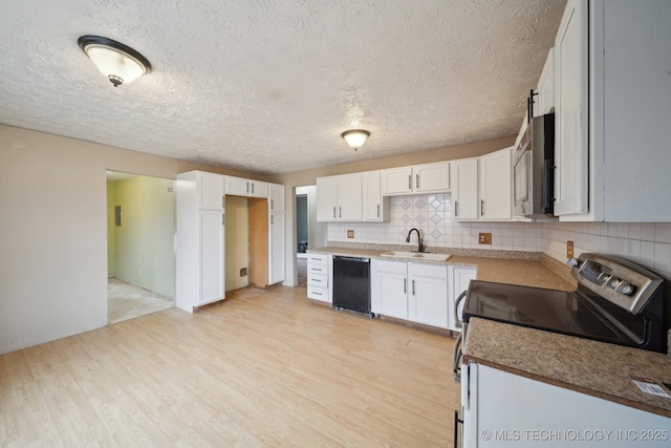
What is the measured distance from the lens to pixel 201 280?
359 cm

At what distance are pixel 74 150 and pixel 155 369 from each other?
2.65 metres

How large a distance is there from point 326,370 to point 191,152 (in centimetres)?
329

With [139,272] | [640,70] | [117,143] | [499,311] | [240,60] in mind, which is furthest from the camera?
[139,272]

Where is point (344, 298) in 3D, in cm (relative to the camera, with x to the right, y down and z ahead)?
(13, 107, 352)

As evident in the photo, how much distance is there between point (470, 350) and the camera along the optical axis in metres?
0.94

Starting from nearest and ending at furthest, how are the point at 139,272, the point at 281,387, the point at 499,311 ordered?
the point at 499,311
the point at 281,387
the point at 139,272

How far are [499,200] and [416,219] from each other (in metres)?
1.09

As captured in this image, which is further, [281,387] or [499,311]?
[281,387]

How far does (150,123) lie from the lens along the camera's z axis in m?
2.43

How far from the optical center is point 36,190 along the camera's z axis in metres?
2.61

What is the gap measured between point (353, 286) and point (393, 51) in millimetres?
2753

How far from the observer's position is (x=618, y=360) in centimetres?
83

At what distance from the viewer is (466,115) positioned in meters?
2.33

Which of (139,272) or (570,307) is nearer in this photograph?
(570,307)

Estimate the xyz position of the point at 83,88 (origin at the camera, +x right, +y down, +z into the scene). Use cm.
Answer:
(-185, -99, 180)

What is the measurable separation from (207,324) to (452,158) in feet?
12.7

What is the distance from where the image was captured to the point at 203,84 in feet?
5.77

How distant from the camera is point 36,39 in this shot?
131 cm

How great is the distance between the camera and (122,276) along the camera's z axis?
5277mm

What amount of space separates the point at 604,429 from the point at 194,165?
4791mm

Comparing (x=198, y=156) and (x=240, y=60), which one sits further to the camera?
(x=198, y=156)

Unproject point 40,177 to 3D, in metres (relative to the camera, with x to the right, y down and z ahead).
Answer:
(-3.16, -0.49, 2.63)
